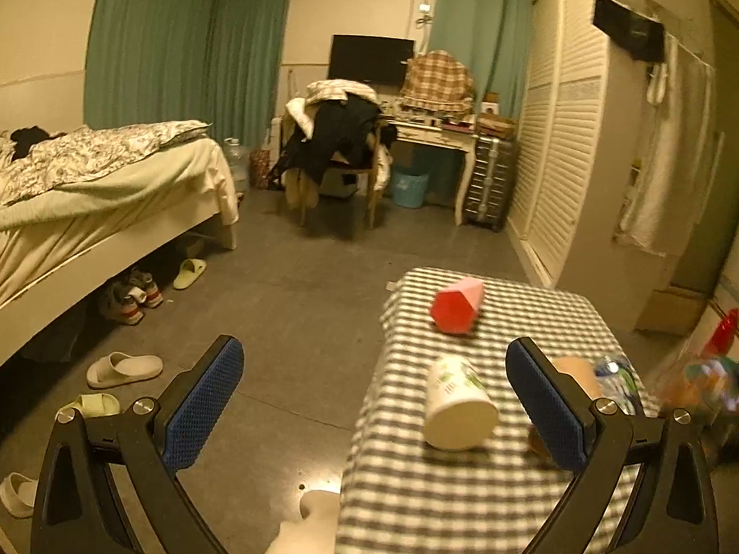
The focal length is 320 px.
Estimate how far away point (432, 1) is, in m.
2.126
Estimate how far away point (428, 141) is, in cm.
222.2
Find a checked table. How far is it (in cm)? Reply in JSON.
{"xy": [438, 504], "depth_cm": 20.1}
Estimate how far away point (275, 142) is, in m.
2.590
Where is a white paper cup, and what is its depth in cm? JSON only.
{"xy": [456, 404], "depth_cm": 23.9}
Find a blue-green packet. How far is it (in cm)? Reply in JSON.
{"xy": [617, 378], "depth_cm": 25.6}
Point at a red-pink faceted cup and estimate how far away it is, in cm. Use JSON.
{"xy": [456, 305], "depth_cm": 41.3}
